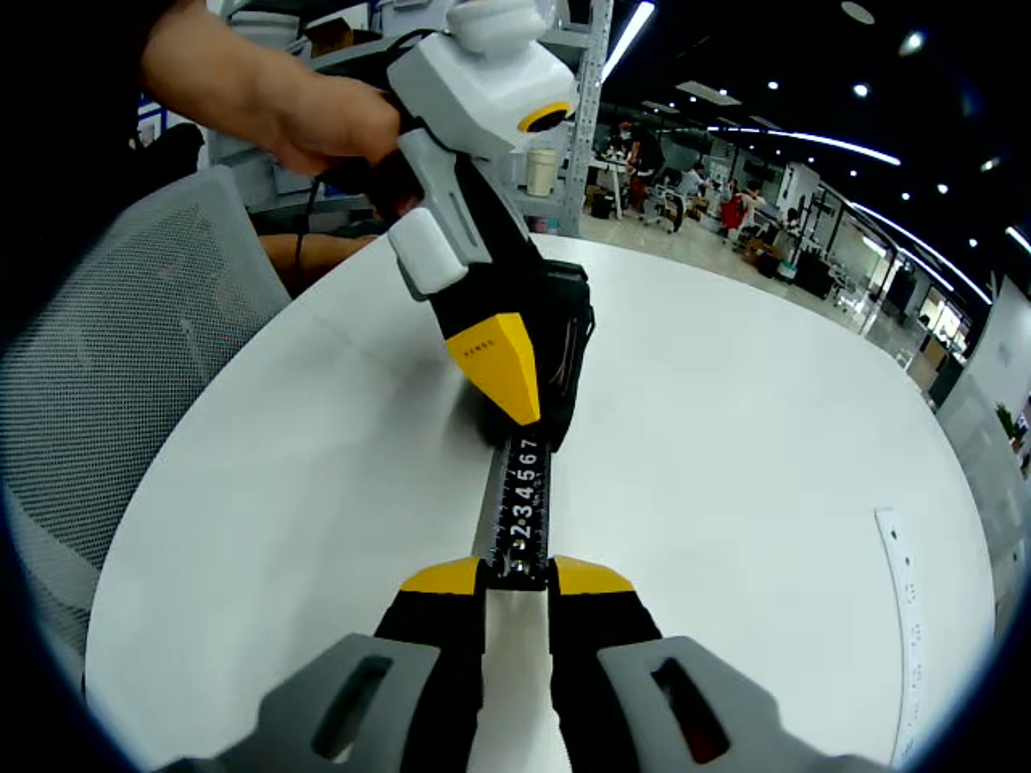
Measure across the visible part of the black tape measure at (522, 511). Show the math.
True span ~ 2.1 cm
Endpoints: (497, 510), (548, 512)
Span in the image = sqrt((548 - 497)**2 + (512 - 510)**2) = 51 px
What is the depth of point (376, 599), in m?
0.118
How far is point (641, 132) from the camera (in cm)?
324.6
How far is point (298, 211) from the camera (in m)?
0.890
